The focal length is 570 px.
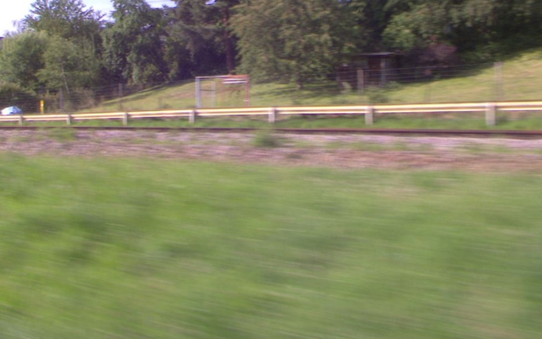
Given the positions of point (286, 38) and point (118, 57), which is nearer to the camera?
point (286, 38)

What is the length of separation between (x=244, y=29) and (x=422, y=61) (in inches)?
449

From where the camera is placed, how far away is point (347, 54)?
35622mm

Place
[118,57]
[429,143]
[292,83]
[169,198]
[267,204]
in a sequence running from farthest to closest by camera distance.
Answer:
[118,57] > [292,83] > [429,143] > [169,198] > [267,204]

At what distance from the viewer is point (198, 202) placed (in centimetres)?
665

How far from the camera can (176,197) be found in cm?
674

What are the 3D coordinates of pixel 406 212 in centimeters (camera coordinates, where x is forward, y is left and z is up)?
(587, -134, -41)

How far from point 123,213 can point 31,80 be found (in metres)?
48.8

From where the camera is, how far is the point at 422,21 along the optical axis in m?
35.1

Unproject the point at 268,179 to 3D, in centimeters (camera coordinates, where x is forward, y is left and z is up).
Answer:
(889, 5, -13)

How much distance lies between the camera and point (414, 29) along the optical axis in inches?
1400

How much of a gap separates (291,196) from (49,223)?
259 centimetres

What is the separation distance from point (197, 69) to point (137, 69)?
6.45 metres

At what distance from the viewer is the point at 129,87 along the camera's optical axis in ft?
186

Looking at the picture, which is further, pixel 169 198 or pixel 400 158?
pixel 400 158

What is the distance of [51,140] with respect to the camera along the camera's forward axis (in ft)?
49.6

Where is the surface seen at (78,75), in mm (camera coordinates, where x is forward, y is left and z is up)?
(47789, 16700, 7761)

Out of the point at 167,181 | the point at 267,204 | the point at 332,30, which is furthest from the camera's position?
the point at 332,30

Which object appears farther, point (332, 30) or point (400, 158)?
point (332, 30)

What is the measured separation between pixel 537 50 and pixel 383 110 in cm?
2222

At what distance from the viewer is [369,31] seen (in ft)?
113

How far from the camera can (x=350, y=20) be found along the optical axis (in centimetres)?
3499

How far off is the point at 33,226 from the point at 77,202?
0.51 metres
